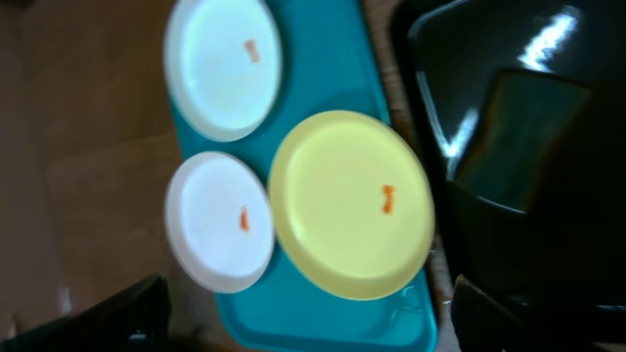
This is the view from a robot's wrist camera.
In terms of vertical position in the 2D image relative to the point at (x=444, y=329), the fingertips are further up.
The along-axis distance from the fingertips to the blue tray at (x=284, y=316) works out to 225 mm.
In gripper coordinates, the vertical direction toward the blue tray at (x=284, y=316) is down.
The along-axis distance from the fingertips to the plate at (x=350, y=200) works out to 217 mm.
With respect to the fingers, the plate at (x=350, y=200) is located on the right.
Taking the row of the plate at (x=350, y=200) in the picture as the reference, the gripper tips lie below it.
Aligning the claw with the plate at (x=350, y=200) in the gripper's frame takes 40 mm right and 90 mm down.
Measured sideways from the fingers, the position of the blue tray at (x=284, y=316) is 35 mm left.
